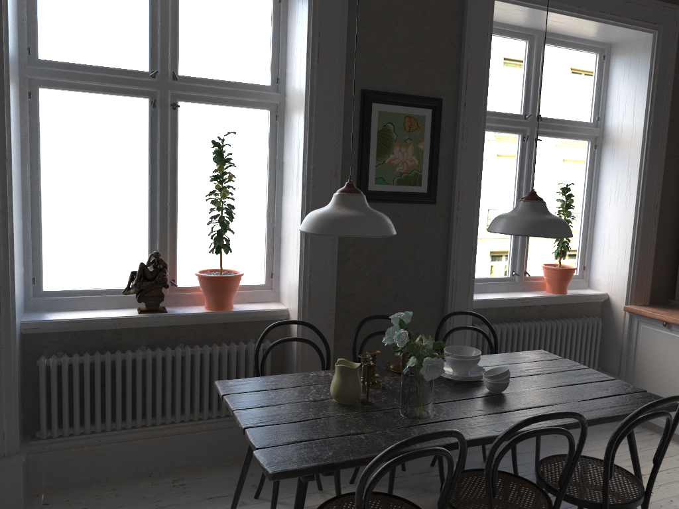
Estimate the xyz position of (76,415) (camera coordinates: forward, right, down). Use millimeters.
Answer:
(2941, -1444, 809)

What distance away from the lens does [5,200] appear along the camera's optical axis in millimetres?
2581

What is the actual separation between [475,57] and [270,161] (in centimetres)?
136

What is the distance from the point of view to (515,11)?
371cm

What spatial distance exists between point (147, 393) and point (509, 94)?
6899 mm

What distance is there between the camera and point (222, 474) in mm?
3270

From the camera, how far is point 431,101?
3399 mm

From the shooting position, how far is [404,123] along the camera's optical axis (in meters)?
3.36

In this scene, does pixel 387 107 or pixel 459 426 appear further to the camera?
pixel 387 107

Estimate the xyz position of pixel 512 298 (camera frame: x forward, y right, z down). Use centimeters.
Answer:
(407, 102, 31)

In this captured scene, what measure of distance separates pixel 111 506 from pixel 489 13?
338 cm

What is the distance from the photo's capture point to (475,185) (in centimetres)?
359

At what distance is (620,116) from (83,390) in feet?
13.0

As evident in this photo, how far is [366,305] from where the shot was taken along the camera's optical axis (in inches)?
135

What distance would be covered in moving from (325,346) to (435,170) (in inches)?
48.3

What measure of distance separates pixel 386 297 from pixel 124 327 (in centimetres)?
145

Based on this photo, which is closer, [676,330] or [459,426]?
[459,426]

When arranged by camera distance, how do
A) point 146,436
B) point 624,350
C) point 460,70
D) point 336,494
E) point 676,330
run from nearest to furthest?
point 336,494 → point 146,436 → point 460,70 → point 676,330 → point 624,350

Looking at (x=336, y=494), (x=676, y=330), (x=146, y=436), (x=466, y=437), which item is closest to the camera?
(x=466, y=437)

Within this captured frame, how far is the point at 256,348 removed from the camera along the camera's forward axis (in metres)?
2.95

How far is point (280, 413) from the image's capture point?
2.32 m

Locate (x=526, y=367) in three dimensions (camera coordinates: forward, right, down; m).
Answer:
(3.08, 0.85, 0.59)

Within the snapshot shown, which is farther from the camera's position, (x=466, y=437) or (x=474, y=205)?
(x=474, y=205)
